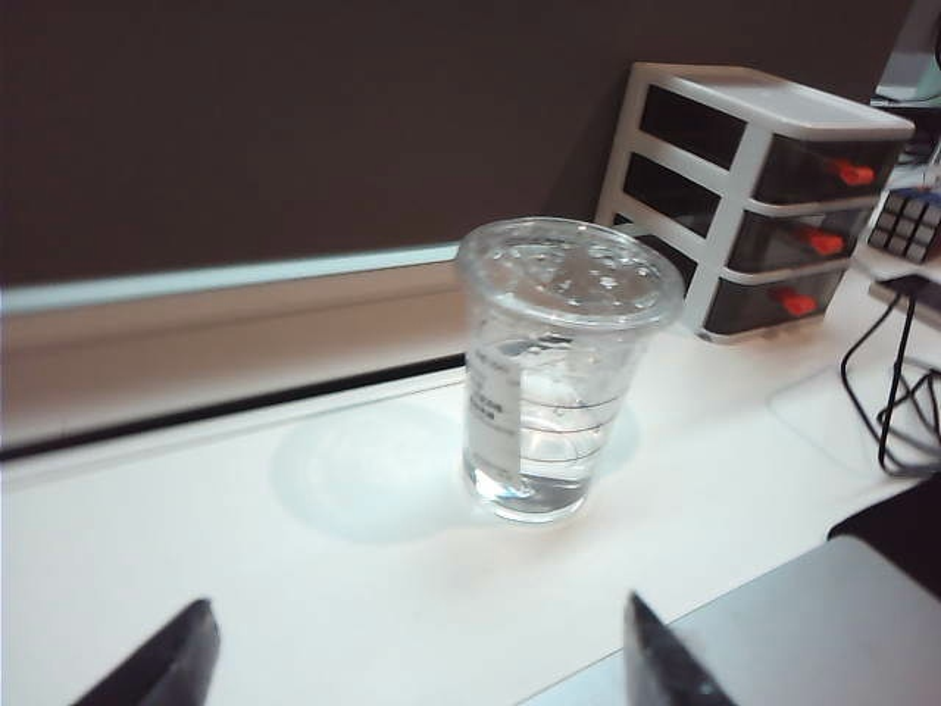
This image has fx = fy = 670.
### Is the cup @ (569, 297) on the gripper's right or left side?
The cup @ (569, 297)? right.

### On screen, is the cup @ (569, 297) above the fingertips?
Yes.

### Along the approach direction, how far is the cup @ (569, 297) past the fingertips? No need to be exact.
Approximately 17 centimetres.

